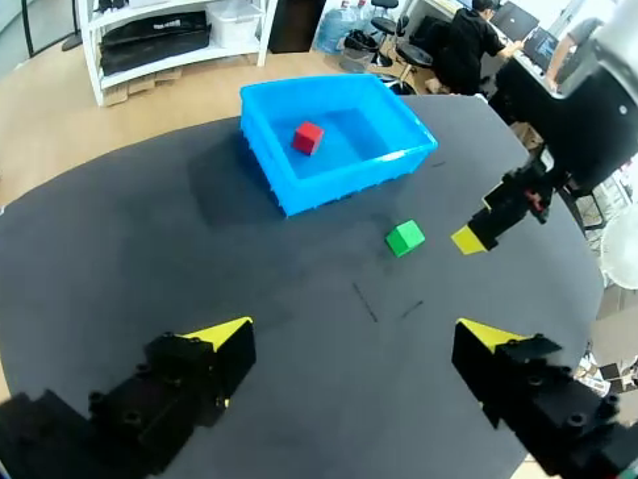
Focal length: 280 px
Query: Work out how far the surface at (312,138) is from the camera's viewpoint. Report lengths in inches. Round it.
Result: Approximately 13 in.
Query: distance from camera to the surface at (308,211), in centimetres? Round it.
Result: Approximately 33 cm.
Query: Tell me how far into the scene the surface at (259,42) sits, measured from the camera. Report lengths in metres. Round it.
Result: Approximately 1.41 m.
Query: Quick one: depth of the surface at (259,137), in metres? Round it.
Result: Approximately 0.30 m.
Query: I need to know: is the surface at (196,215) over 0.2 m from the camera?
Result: Yep.
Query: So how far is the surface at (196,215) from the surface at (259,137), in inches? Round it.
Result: Approximately 4 in.
